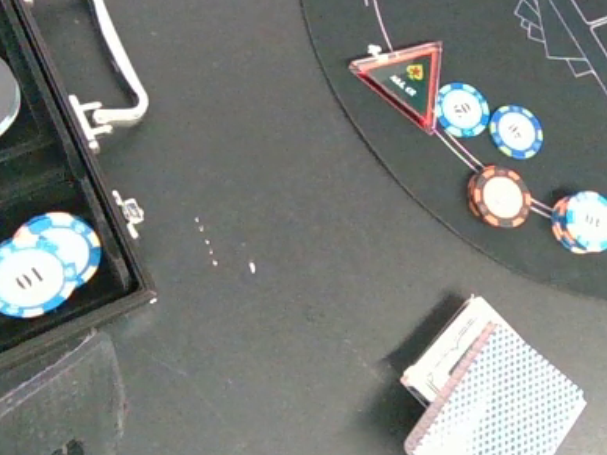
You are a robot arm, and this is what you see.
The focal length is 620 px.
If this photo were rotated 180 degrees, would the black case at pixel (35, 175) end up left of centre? No.
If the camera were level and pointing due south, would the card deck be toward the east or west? West.
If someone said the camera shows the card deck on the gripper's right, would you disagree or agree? Agree.
